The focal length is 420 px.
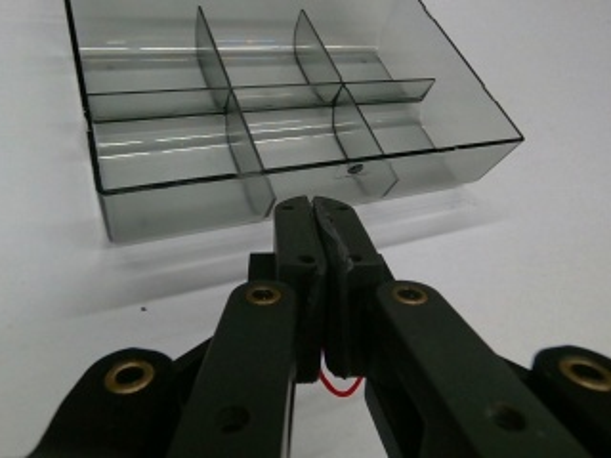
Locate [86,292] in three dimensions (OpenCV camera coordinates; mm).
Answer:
(-80, 23, 147)

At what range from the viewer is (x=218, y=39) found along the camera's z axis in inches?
9.04

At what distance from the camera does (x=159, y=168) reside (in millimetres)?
179

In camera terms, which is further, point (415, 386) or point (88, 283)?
point (88, 283)

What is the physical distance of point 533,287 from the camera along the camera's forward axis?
21.2 cm

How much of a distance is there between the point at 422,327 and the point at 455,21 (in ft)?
1.057

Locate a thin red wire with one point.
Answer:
(346, 392)

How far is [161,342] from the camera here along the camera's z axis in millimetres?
146

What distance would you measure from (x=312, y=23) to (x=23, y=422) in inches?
9.38

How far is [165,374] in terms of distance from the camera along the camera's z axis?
2.33 inches

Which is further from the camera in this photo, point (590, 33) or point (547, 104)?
point (590, 33)

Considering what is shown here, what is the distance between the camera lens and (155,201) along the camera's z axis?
131mm

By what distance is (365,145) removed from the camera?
210 millimetres

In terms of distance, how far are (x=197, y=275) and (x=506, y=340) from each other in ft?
0.460

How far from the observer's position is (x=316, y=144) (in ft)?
0.703

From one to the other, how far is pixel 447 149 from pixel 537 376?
0.128 m

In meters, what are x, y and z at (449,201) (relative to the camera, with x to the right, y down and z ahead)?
(0.076, -0.015, 0.225)

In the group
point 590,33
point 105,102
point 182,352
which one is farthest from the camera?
point 590,33
